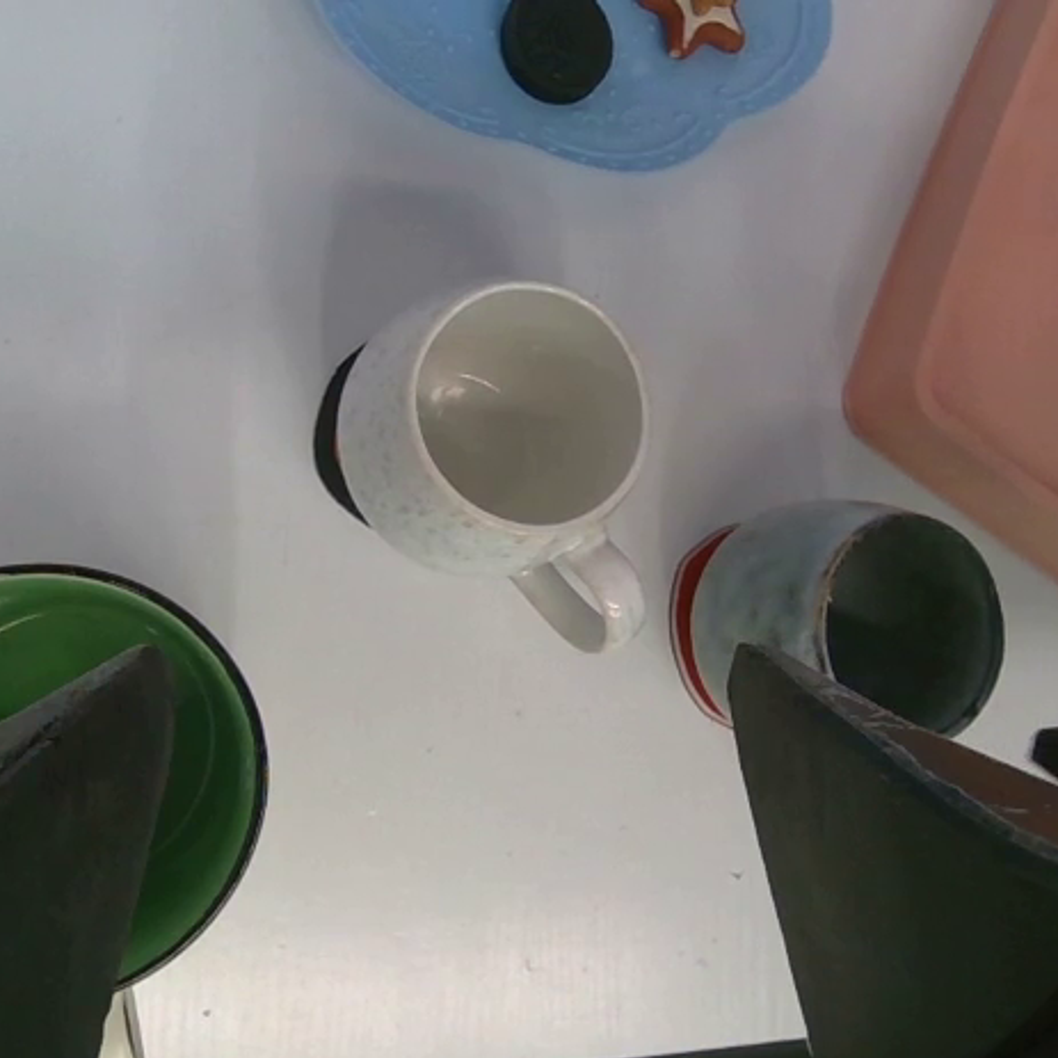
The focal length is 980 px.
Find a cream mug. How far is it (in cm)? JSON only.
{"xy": [494, 389], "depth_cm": 36.0}
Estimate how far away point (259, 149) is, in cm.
35.9
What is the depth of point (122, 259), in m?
0.34
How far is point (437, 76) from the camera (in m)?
0.38
